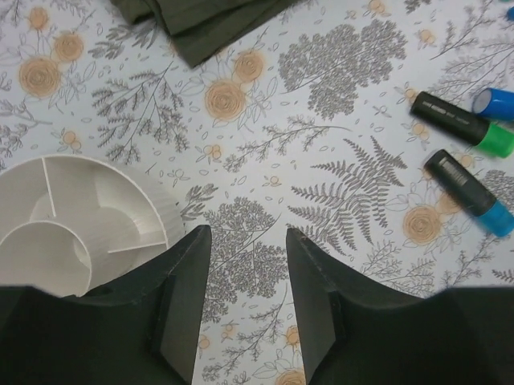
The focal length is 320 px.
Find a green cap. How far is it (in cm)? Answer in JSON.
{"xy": [496, 142], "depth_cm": 30.4}
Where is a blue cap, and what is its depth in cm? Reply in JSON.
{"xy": [499, 220], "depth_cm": 30.7}
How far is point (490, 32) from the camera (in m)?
0.316
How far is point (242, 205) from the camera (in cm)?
31.5
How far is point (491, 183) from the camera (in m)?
0.322
